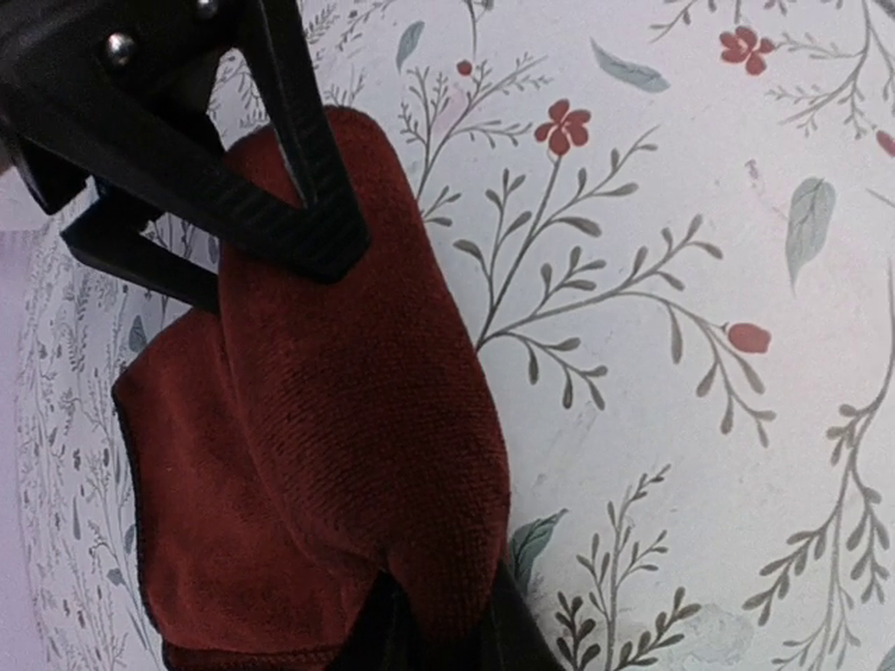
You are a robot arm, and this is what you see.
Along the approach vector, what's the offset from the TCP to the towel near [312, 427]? 0.8 cm
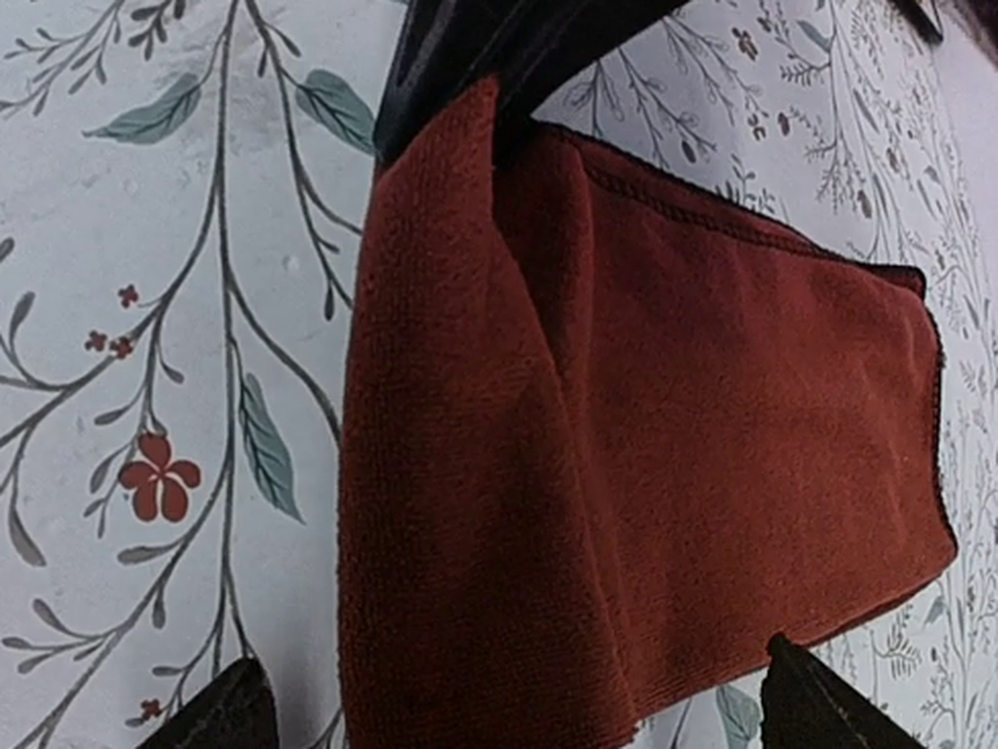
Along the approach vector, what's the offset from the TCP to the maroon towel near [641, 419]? 8.8 cm
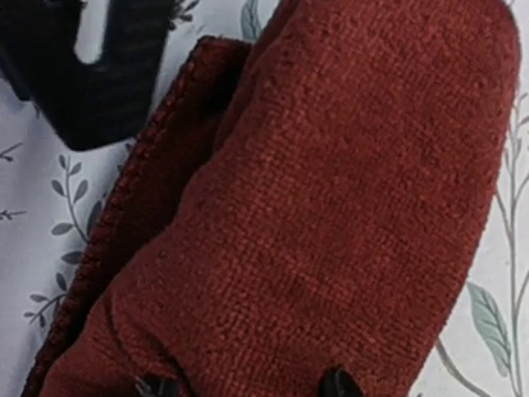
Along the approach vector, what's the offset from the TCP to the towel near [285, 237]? 0.7 cm
